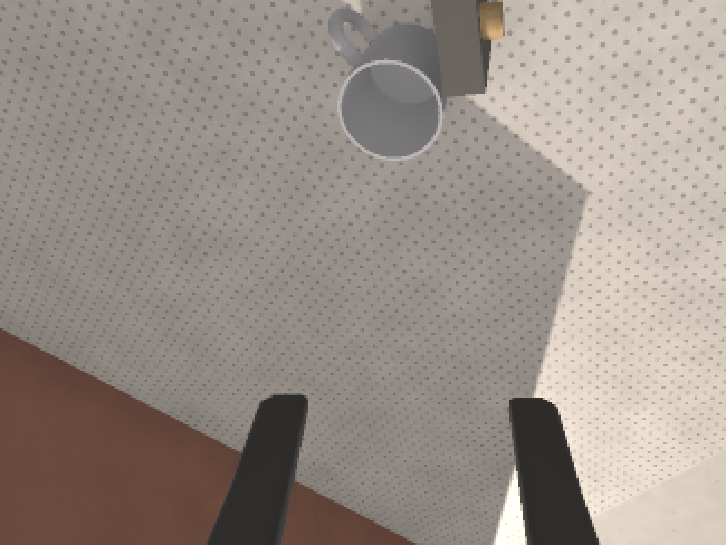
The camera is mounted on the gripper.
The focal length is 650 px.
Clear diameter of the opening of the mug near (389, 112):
0.067 m
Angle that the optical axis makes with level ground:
50 deg
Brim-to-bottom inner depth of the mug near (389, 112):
0.084 m
